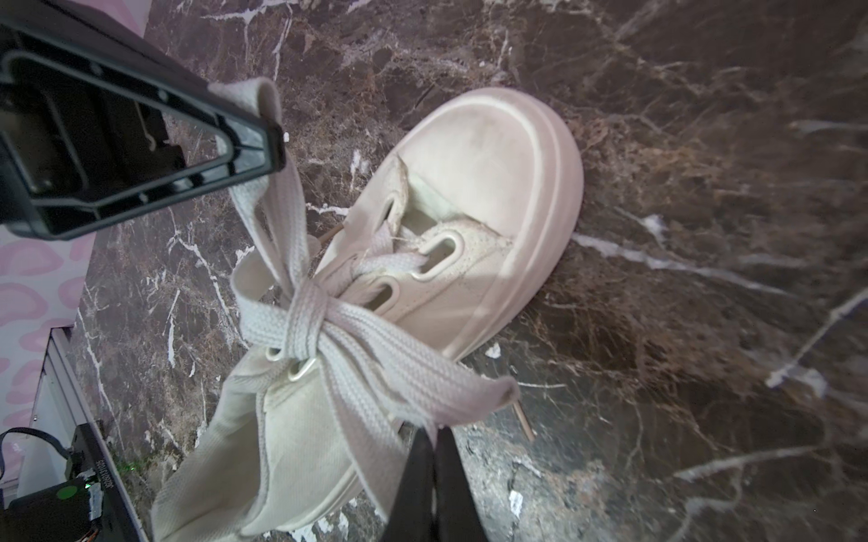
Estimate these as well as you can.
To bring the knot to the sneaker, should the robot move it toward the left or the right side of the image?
right

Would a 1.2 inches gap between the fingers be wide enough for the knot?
yes

